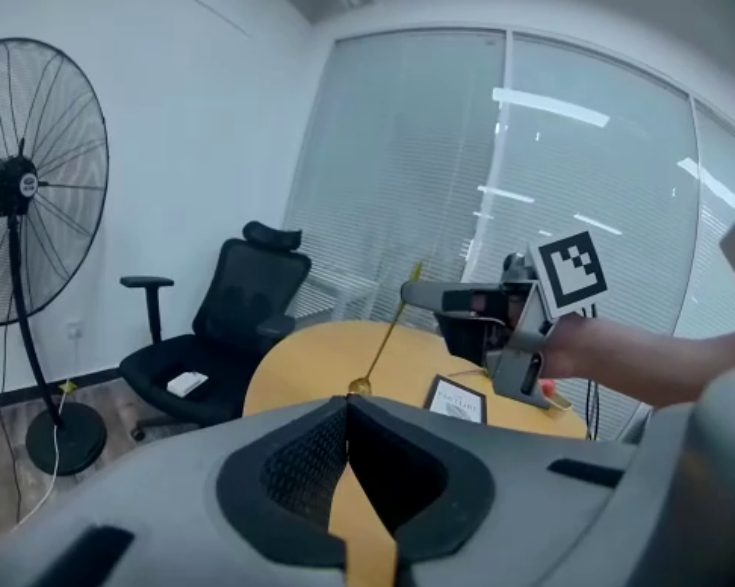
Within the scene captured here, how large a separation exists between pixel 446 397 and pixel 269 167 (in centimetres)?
141.7

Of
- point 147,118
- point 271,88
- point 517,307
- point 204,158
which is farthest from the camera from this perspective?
point 271,88

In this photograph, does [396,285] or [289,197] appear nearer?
[396,285]

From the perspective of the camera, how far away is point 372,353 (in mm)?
680

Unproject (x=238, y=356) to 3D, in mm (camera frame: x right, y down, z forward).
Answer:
(-567, 288, 902)

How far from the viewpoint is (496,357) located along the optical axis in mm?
208

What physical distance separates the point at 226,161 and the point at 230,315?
2.705ft

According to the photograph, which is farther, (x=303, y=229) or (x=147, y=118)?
(x=303, y=229)

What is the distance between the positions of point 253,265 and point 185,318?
54.2 cm

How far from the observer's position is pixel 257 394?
37.6 centimetres

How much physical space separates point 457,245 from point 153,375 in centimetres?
127.3

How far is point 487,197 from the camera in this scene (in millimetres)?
905

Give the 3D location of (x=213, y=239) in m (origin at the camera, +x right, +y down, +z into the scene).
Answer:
(-0.839, -0.295, 1.067)

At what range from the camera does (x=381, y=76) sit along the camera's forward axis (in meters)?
0.980

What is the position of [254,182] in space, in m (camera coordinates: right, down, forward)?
(-0.639, -0.647, 1.134)

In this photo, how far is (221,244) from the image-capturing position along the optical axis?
111.1 centimetres

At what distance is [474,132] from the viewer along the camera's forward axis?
34.74 inches

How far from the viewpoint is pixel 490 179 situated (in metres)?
0.888

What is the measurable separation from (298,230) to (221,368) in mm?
791

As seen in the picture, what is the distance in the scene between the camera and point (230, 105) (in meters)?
0.856

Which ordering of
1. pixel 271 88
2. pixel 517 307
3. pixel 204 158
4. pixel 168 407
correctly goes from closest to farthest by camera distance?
pixel 517 307 → pixel 168 407 → pixel 204 158 → pixel 271 88

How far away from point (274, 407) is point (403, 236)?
3.012ft
